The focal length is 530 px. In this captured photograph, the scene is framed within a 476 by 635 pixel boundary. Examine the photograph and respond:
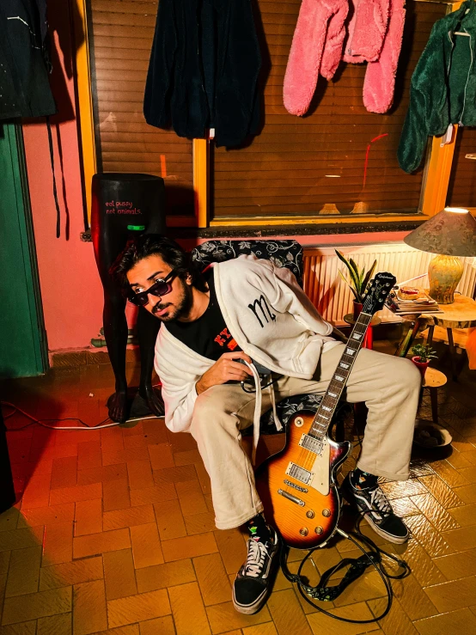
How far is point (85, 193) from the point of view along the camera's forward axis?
299 cm

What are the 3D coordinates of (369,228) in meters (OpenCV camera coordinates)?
(0.88, -0.59, 3.51)

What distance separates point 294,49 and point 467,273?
1.86 meters

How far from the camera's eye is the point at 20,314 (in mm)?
3016

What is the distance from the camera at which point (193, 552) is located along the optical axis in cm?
198

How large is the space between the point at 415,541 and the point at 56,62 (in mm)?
2821

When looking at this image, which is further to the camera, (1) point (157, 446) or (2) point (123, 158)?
(2) point (123, 158)

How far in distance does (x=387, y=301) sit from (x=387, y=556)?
1273 mm

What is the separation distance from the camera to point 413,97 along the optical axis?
3264mm

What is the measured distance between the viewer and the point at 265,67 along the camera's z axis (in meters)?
3.07

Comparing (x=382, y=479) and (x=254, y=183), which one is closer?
(x=382, y=479)

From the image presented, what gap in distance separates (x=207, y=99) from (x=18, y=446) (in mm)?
2063

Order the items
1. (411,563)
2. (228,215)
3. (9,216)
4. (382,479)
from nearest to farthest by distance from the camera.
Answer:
(411,563) < (382,479) < (9,216) < (228,215)

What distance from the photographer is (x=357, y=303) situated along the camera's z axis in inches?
108

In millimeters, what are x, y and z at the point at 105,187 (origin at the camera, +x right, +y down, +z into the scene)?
(-611, -597, 2434)

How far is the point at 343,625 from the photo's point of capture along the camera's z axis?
1.71m

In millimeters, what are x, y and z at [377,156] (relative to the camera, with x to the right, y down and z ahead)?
(914, -1052, 3459)

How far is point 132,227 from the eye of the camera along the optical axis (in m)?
2.51

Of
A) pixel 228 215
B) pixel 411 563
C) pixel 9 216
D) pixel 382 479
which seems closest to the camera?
pixel 411 563

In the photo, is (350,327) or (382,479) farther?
(350,327)

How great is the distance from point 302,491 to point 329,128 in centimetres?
233

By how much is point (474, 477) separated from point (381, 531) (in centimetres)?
63

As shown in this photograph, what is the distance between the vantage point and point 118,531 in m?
2.07
